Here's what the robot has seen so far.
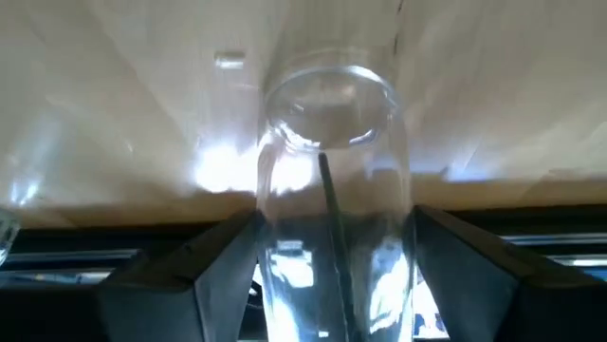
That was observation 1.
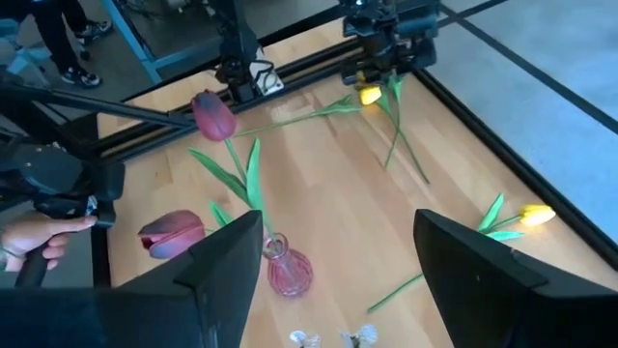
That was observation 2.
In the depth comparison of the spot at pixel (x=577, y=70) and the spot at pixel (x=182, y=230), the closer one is the spot at pixel (x=182, y=230).
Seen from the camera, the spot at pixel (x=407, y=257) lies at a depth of 50.1 cm.
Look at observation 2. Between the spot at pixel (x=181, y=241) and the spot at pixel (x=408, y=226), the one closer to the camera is the spot at pixel (x=181, y=241).
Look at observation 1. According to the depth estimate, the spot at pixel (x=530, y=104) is 12.1 cm from the camera.
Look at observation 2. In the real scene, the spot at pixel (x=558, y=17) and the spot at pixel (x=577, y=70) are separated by 50.9 cm, point to point.
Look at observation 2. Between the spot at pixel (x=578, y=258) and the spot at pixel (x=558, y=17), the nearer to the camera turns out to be the spot at pixel (x=578, y=258).
